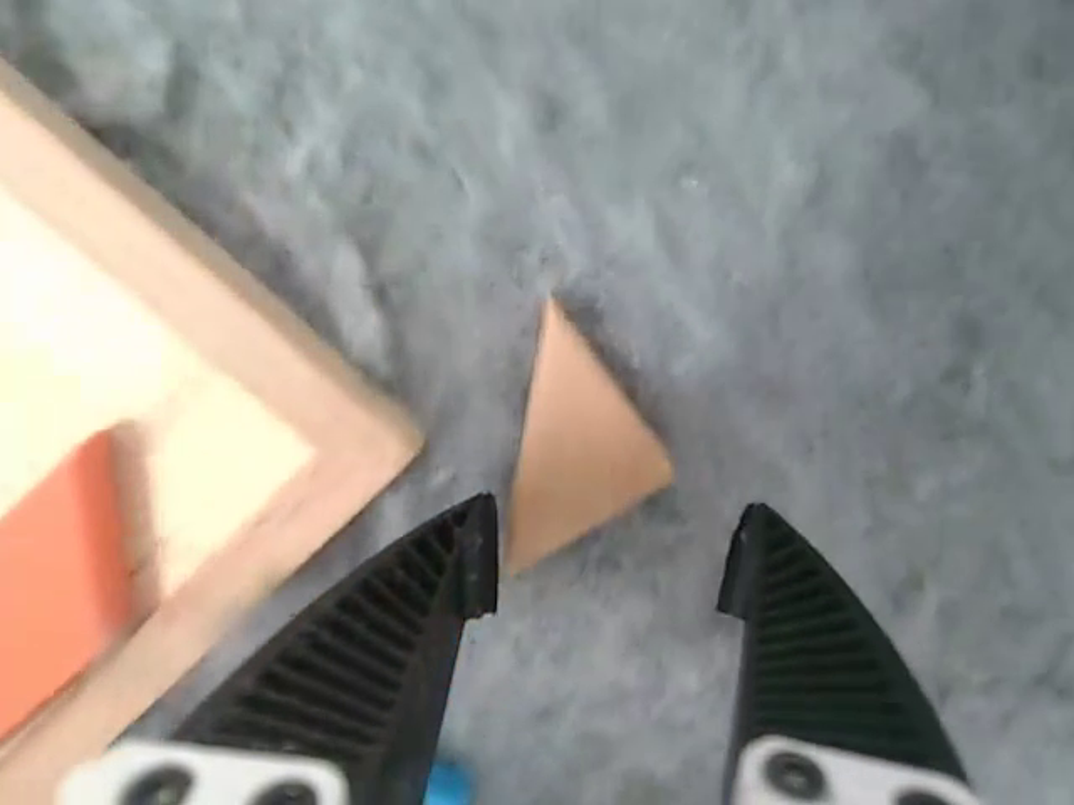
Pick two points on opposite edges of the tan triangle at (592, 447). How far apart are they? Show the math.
Physical span ≈ 2.4 cm
Endpoints: (522, 435), (670, 461)
Apparent span = sqrt((670 - 522)^2 + (461 - 435)^2) = 150 px
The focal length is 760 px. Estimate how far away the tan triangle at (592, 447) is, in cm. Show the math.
Depth = focal length * physical span / apparent span = 760 * 2.4 / 150 = 12.2 cm
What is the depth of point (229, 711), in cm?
8.2
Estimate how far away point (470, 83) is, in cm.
10.6
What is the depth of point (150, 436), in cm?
11.9
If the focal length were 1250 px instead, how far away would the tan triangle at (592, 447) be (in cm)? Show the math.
Depth = focal length * physical span / apparent span = 1250 * 2.4 / 150 = 20.0 cm
